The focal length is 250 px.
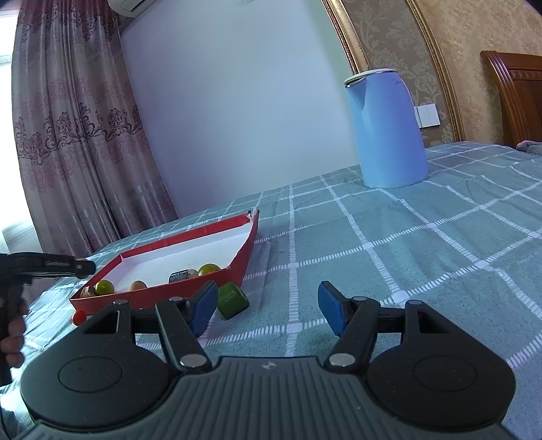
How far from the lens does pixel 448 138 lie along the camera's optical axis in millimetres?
797

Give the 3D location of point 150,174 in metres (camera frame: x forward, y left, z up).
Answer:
(1.435, 0.727, 0.316)

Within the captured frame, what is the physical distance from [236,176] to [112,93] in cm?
94.4

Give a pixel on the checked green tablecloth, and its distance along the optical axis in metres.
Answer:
[405,244], 0.250 metres

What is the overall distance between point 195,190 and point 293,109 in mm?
716

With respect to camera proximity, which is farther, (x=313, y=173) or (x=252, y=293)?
(x=313, y=173)

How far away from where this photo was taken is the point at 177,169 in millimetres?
1413

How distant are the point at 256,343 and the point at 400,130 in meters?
0.427

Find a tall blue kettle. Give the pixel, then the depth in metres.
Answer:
[386, 129], 0.408 metres

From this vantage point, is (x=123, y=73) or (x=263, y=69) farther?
(x=123, y=73)

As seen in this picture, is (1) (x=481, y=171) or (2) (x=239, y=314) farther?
(1) (x=481, y=171)

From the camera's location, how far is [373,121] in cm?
41.6

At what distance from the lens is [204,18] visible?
995 millimetres

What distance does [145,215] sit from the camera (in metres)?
1.362

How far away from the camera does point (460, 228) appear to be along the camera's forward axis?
9.14 inches

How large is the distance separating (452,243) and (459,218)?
67mm

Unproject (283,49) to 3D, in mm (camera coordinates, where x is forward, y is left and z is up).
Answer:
(975, -70, 821)

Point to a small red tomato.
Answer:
(79, 317)

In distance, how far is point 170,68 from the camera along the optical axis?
3.838 ft

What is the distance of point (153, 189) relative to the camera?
1450 mm
